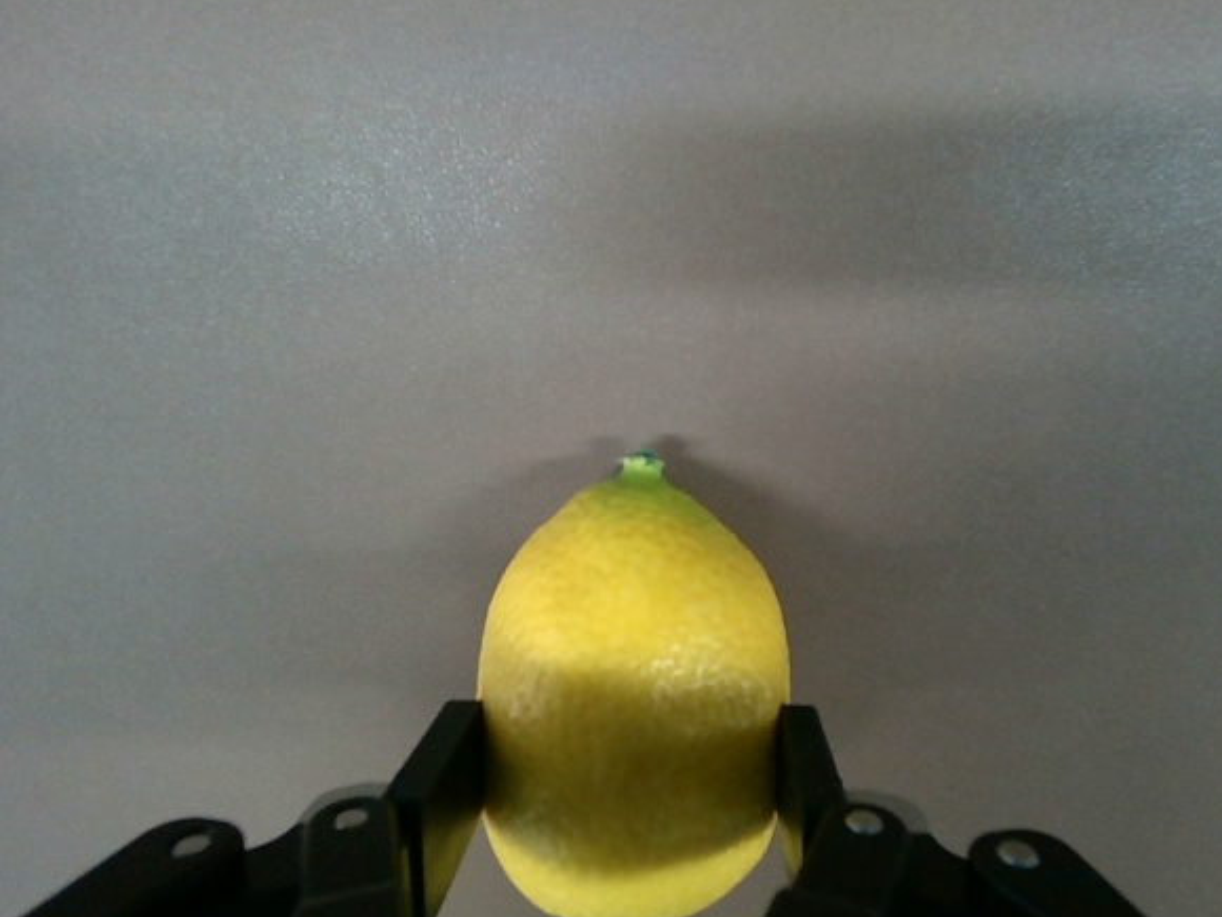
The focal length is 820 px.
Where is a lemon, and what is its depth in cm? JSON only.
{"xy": [635, 675], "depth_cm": 13.3}
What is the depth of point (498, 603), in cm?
15.1
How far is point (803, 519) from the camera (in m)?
0.189
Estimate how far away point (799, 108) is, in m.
0.163
